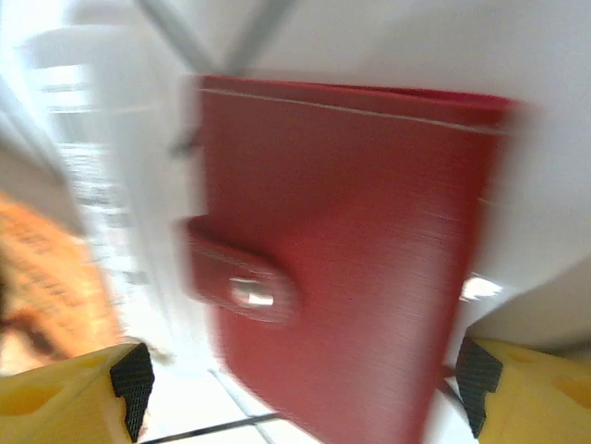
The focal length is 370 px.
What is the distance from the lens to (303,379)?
10.5 centimetres

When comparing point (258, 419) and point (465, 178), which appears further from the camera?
point (258, 419)

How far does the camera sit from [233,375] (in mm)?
126

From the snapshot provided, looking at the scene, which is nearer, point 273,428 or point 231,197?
point 231,197

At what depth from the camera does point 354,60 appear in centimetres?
7.6

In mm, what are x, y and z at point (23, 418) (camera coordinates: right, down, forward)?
(-45, 32, 59)

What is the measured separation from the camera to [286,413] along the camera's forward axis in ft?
0.384

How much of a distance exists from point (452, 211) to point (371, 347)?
0.130 ft

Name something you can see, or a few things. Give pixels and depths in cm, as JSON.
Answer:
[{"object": "red snap wallet", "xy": [342, 250], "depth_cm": 7.9}]

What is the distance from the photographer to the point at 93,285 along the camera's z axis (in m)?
0.154

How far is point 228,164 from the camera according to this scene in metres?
0.088

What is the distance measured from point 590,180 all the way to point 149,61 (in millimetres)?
111

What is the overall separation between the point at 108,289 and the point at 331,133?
124mm

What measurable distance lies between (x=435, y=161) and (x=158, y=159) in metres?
0.091

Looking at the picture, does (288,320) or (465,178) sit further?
(288,320)

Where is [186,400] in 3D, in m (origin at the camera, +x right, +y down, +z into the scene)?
(-0.057, 0.093, 0.193)

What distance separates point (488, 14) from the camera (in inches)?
2.44

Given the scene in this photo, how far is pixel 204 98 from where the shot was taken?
8.5 cm
